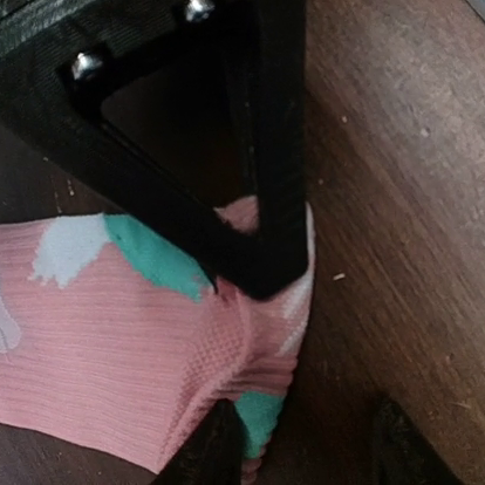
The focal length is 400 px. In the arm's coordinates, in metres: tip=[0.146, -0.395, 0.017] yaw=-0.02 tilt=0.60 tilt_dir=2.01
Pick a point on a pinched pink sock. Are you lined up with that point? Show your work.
Pinched pink sock: at (76, 329)
Spot straight below the gripper: (314, 409)
Gap right in the picture ≈ -0.082 m
Gap up in the picture ≈ 0.016 m
Picture right, in the arm's axes = (cos(yaw), sin(yaw)) = (cos(-0.02), sin(-0.02)) = (1.000, -0.020)
Picture up, in the arm's axes = (-sin(yaw), cos(yaw)) = (0.020, 1.000)
Move = gap right · picture right + gap up · picture up = -0.082 · (1.000, -0.020) + 0.016 · (0.020, 1.000) = (-0.082, 0.018) m
Target = tip + move = (0.146, -0.395) + (-0.082, 0.018) = (0.064, -0.377) m
Distance to move = √((-0.082)² + 0.018²) = 0.084 m
Lined up (within 0.02 m)? 0.084 ≥ 0.02, so no
